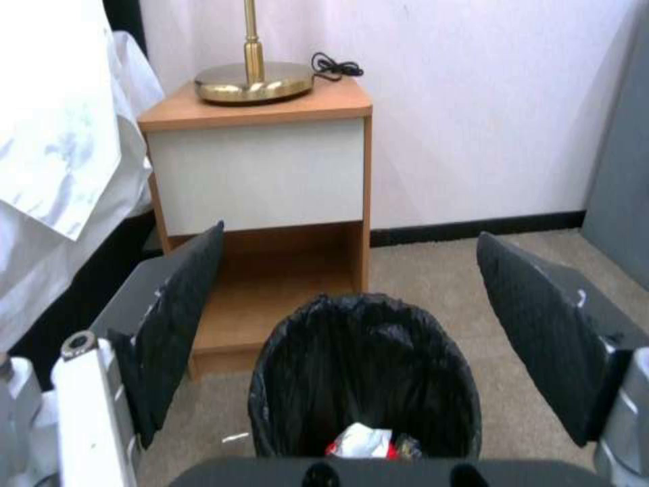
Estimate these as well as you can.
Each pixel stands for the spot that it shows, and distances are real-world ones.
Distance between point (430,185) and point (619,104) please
56.4 centimetres.
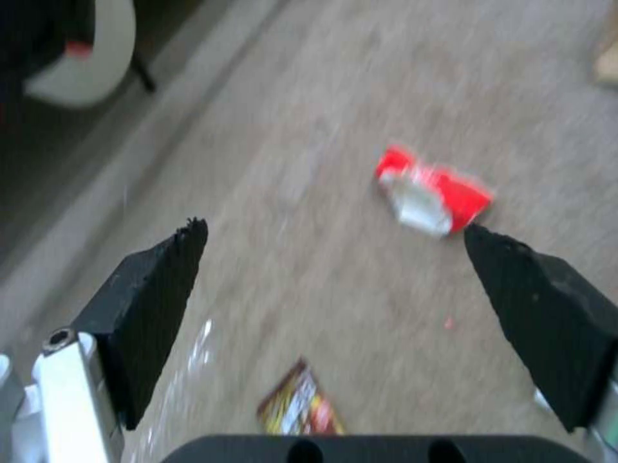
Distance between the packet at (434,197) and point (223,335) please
32.6 centimetres.
